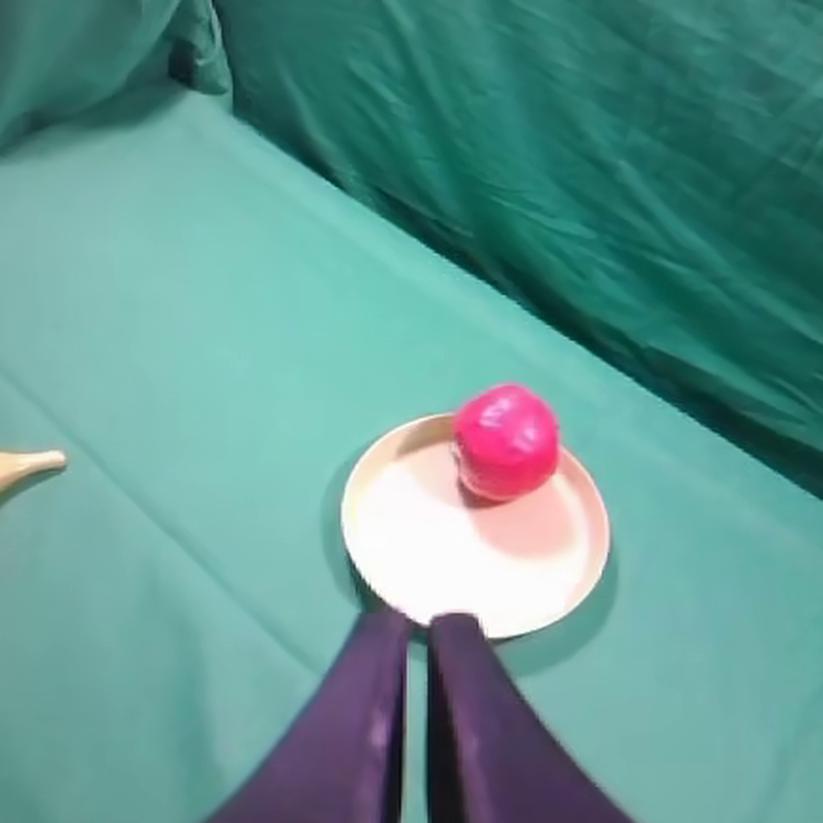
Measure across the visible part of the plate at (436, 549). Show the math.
Real size ≈ 18.3 cm
Edge pixels: (345, 493), (603, 569)
Size in pixels = √((603 − 345)² + (569 − 493)²) = 269 px
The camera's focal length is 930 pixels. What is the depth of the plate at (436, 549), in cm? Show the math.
Distance from the camera = focal length × real size / size in pixels = 930 × 18.3 / 269 = 63.3 cm
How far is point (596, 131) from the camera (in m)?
0.702
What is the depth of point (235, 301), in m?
0.797
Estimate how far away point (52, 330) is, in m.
0.764
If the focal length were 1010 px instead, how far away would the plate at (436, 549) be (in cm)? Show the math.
Distance from the camera = focal length × real size / size in pixels = 1010 × 18.3 / 269 = 68.7 cm
